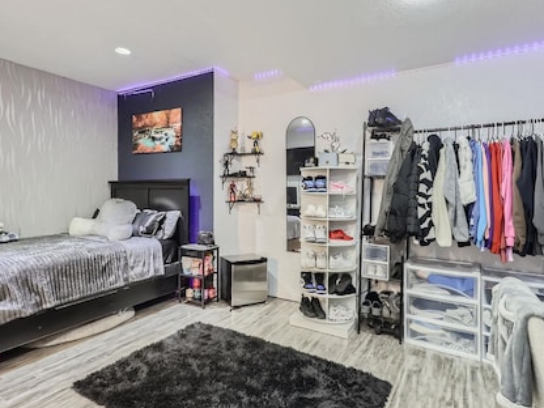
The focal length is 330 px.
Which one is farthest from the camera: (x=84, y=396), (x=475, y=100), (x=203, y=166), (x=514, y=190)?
(x=203, y=166)

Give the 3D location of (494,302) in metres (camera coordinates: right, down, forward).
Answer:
(1.15, 0.51, 1.77)

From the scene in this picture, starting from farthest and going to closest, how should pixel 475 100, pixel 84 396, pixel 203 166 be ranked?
pixel 203 166 > pixel 475 100 > pixel 84 396

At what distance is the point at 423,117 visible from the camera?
125 inches

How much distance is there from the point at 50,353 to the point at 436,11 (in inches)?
150

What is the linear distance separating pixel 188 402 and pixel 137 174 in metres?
3.26

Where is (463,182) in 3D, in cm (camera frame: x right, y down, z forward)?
(150, -18, 265)

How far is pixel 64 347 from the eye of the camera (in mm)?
2719

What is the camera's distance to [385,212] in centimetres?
291

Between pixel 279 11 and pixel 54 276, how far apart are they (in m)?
2.65

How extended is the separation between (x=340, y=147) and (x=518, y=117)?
154 cm

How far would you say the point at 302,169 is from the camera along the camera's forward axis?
10.8 ft

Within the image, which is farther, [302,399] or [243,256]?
[243,256]

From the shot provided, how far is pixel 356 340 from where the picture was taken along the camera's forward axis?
9.72ft

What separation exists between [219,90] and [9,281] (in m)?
2.73

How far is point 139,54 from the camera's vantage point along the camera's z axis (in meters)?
3.28

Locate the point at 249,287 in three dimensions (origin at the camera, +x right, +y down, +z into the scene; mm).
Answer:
(-266, 922, 3730)

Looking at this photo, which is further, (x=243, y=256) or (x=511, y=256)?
(x=243, y=256)

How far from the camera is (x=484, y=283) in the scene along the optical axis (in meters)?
2.67

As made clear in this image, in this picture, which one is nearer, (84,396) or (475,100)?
(84,396)

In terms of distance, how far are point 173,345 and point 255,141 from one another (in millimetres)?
2392

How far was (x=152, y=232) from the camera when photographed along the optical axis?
3790 millimetres

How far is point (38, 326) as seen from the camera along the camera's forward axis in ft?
8.34
